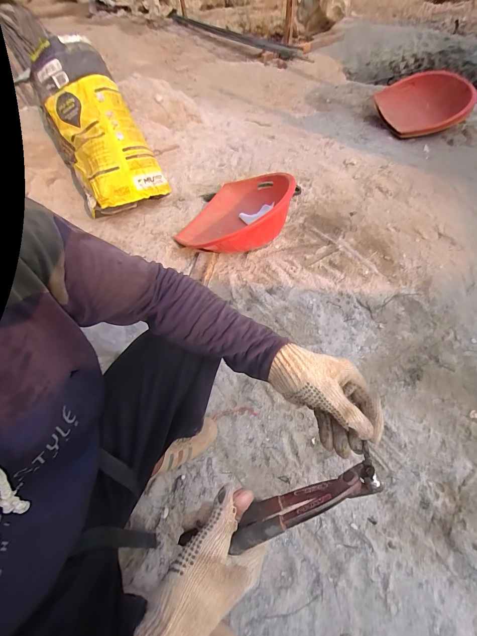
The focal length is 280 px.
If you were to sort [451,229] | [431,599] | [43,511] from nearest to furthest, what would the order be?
1. [43,511]
2. [431,599]
3. [451,229]

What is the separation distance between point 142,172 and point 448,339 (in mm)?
1286

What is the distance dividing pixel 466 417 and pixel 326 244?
0.67m

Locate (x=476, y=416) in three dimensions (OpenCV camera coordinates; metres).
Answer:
(0.601, 0.248, 0.716)

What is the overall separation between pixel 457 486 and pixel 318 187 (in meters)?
1.18

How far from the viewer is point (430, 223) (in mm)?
1101

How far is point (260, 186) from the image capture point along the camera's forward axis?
3.900 ft

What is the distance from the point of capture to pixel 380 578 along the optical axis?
0.54 m

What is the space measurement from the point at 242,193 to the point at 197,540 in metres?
1.24

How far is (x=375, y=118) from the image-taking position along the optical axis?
5.773 ft

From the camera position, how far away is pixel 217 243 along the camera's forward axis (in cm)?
95.2

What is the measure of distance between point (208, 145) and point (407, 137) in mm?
1079

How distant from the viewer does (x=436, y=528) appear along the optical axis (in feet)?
1.92

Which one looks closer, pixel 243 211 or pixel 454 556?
pixel 454 556

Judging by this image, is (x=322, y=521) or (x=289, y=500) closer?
(x=289, y=500)

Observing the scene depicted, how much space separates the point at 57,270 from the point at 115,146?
1150 millimetres

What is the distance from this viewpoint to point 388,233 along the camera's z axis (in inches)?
42.18

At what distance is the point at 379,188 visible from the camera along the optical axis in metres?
1.25

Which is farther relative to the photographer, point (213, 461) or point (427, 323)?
point (427, 323)

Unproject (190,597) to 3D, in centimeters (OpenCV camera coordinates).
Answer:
(-4.0, 23.3, 23.6)

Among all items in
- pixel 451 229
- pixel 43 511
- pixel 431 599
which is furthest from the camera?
pixel 451 229

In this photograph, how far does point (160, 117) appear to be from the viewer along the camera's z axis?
1589 mm

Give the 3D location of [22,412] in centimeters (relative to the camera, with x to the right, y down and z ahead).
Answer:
(-19.2, 8.4, 25.2)
